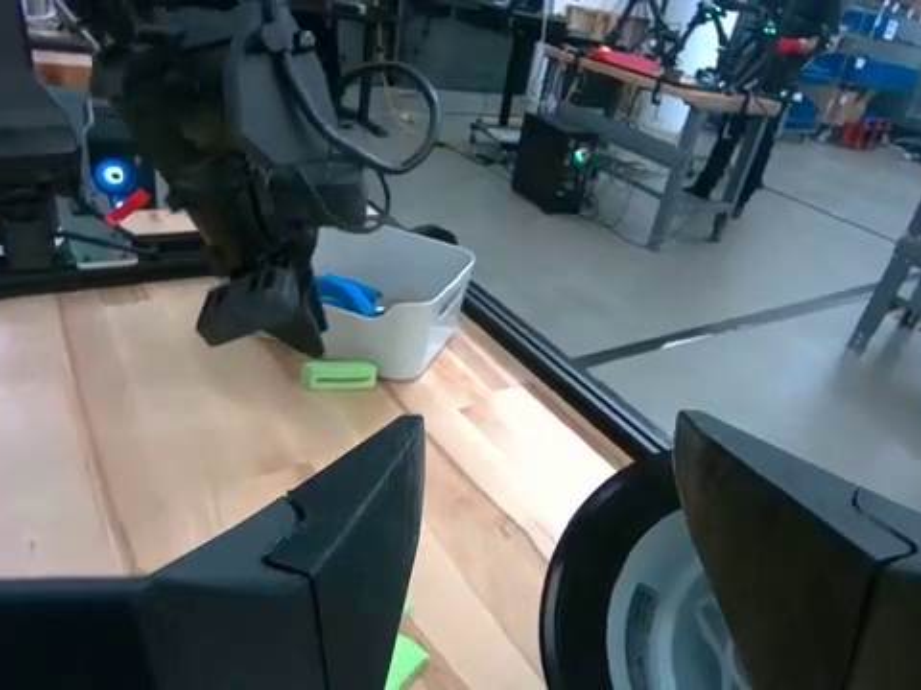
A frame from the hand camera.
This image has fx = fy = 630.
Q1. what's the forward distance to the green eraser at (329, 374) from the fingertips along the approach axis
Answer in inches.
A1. 14.4 inches

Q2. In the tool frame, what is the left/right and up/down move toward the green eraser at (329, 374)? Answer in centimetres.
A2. left 15.2 centimetres, down 14.8 centimetres

